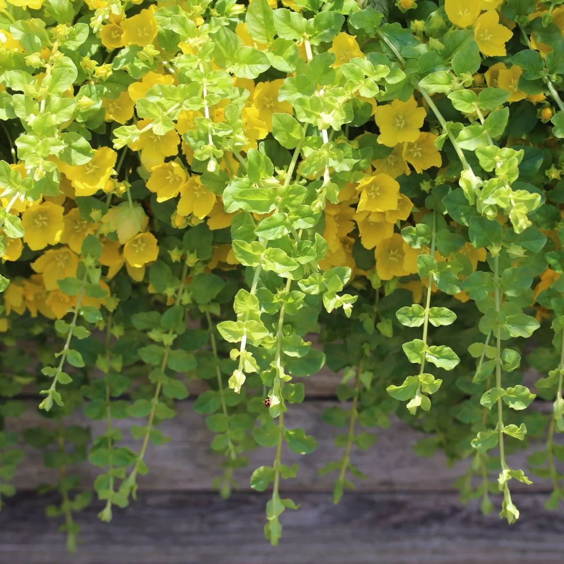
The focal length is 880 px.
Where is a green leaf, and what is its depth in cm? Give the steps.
Position in the image: (250, 62)
Opposite edges: (231, 66), (268, 60)
Apparent size = sqrt((268 - 231)**2 + (66 - 60)**2) = 37 px
True size ~ 1.9 cm
Depth = focal length * true size / apparent size = 880 * 1.9 / 37 = 45.2 cm
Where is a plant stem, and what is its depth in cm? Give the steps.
Position in the image: (155, 395)
Opposite edges: (133, 497), (186, 264)
Apparent size = sqrt((186 - 133)**2 + (497 - 264)**2) = 239 px
True size ~ 14.6 cm
Depth = focal length * true size / apparent size = 880 * 14.6 / 239 = 53.8 cm
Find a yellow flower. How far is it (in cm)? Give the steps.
Position in the image: (92, 172)
Opposite edges: (74, 188), (115, 152)
Apparent size = sqrt((115 - 74)**2 + (188 - 152)**2) = 55 px
True size ~ 2.9 cm
Depth = focal length * true size / apparent size = 880 * 2.9 / 55 = 46.4 cm
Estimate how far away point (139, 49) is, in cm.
46.6
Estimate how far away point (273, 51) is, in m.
0.450
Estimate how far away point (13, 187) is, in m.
0.439
